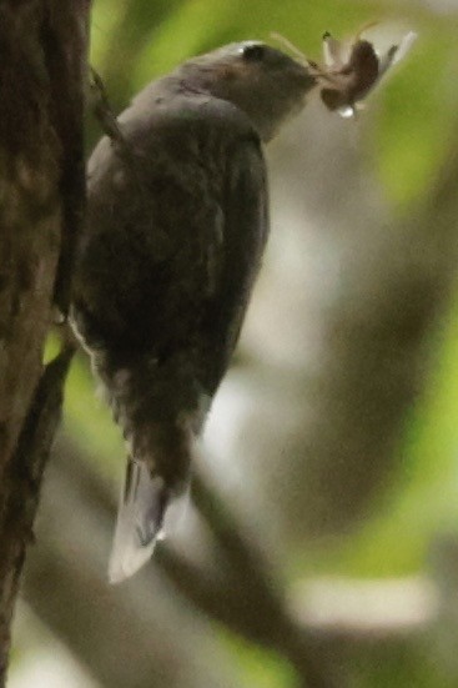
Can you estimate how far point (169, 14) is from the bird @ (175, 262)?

16.9 centimeters

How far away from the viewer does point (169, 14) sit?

55.7 centimeters

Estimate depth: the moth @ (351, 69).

48.2 centimeters

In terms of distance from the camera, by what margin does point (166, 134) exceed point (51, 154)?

6.5 centimeters

